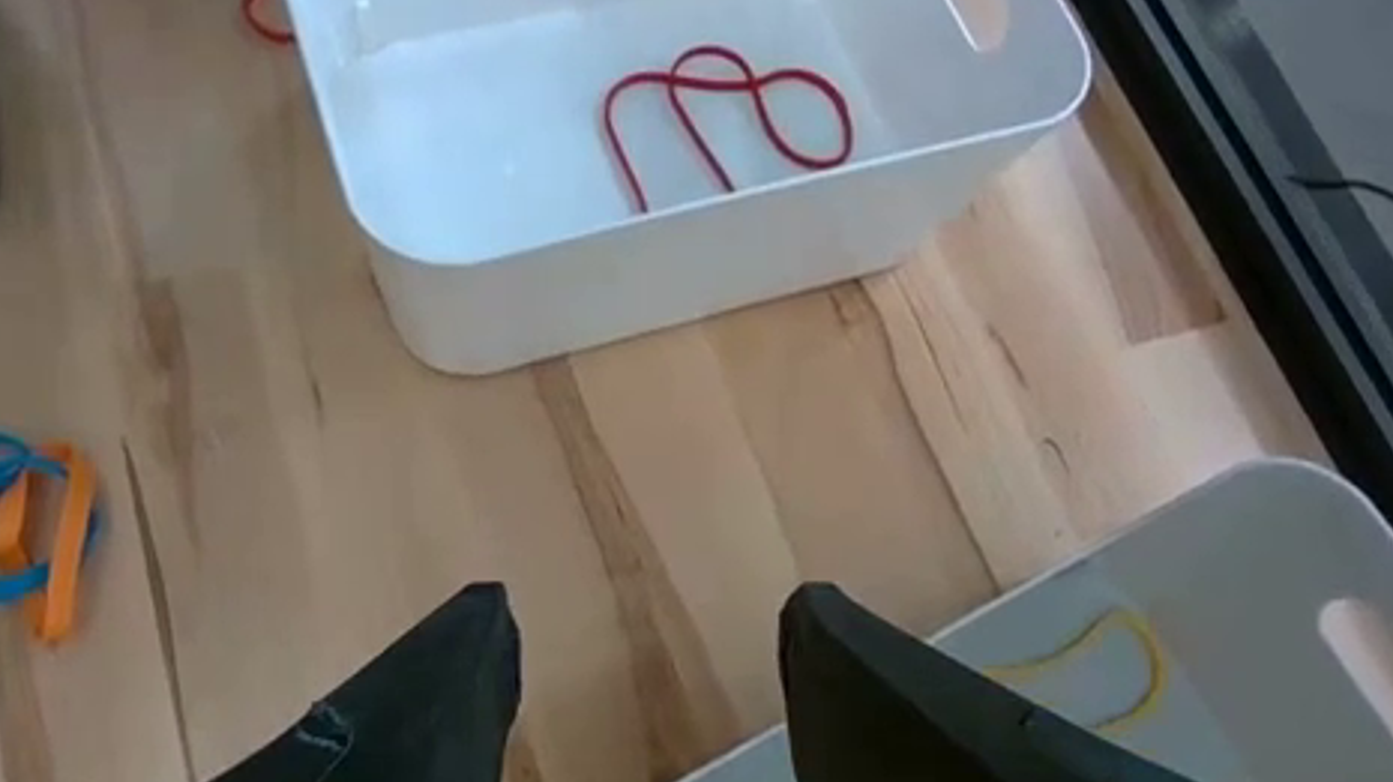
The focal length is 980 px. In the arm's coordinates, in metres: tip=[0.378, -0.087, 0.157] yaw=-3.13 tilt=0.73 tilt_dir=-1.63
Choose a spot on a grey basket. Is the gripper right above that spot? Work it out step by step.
Grey basket: at (1247, 648)
Where the gripper would land: (577, 759)
Gap right in the image ≈ 0.177 m
Gap up in the image ≈ 0.027 m
Image right, in the arm's axes = (cos(yaw), sin(yaw)) = (cos(-3.13), sin(-3.13)) = (-1.000, -0.012)
Image up, in the arm's axes = (-sin(yaw), cos(yaw)) = (0.012, -1.000)
Move = gap right · image right + gap up · image up = 0.177 · (-1.000, -0.012) + 0.027 · (0.012, -1.000) = (-0.177, -0.029) m
Goal = tip + move = (0.378, -0.087) + (-0.177, -0.029) = (0.201, -0.116) m
Distance to move = √((-0.177)² + (-0.029)²) = 0.179 m
Lined up (within 0.02 m)? 0.179 ≥ 0.02, so no
